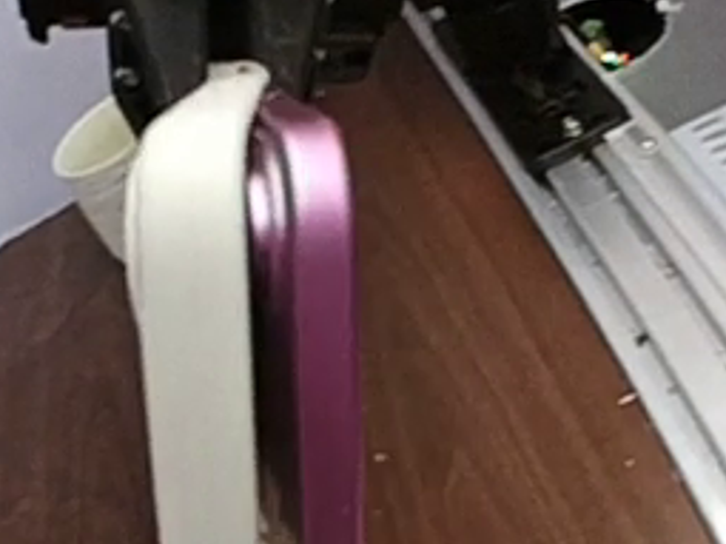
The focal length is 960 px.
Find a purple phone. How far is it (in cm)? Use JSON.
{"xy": [303, 249], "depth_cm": 10.1}
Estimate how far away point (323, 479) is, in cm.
11.0
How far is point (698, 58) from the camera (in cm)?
50.4
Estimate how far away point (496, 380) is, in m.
0.446
